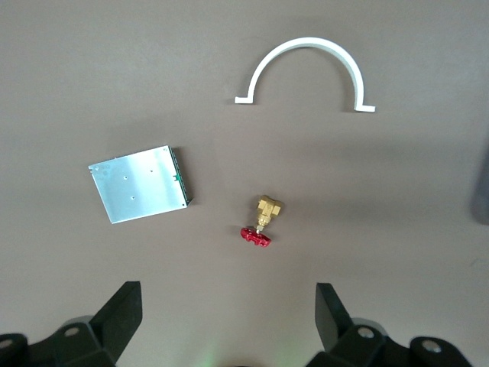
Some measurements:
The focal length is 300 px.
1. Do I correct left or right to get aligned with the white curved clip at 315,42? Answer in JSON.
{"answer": "right"}
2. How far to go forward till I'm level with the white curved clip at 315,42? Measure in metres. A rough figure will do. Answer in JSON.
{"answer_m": 0.25}
